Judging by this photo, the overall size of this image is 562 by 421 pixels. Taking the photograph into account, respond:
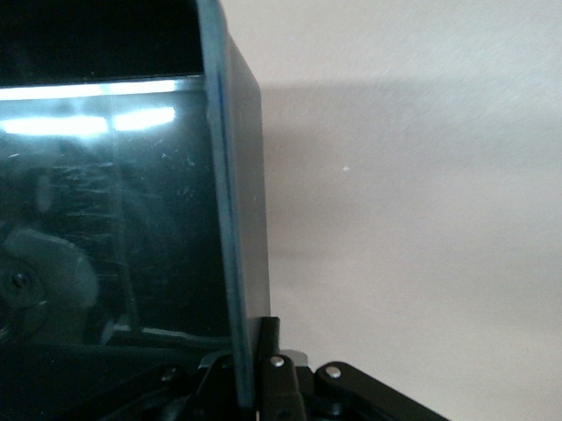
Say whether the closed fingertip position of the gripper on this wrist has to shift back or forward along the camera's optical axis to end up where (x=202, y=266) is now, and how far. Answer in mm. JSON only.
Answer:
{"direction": "forward", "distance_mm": 61}

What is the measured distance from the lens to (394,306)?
25.1cm

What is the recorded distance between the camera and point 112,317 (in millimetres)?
238

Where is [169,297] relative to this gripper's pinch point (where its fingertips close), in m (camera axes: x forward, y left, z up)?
(0.068, 0.067, 0.001)

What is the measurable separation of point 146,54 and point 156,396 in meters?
0.150

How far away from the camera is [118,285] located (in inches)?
9.18

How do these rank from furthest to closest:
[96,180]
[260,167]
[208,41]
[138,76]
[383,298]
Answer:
[383,298] → [96,180] → [138,76] → [260,167] → [208,41]

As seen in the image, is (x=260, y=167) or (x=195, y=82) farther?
(x=195, y=82)

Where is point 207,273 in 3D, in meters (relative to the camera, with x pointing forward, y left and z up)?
(0.226, 0.050, -0.041)

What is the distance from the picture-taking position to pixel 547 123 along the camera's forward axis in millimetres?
204

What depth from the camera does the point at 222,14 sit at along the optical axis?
3.02 inches

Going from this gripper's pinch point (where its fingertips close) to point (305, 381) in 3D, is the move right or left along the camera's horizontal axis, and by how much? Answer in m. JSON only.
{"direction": "right", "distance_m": 0.018}

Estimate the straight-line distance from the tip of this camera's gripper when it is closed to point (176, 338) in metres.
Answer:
0.101

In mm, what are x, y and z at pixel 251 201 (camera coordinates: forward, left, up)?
(119, 11, 4)

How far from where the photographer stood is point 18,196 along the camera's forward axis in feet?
0.742

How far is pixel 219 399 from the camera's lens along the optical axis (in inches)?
3.63

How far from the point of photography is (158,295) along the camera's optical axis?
0.232 m

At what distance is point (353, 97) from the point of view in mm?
214

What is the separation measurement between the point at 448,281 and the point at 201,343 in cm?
17.9

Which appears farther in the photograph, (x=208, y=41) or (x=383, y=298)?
(x=383, y=298)

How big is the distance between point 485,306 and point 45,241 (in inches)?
12.32

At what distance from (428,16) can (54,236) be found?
0.277 m

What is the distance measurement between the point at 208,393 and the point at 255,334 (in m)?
0.031

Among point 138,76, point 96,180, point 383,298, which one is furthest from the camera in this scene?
point 383,298

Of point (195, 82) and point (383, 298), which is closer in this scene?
point (195, 82)

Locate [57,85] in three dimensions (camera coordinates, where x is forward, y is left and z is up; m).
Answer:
(0.203, 0.136, 0.076)

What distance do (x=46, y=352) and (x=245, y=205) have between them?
0.785ft
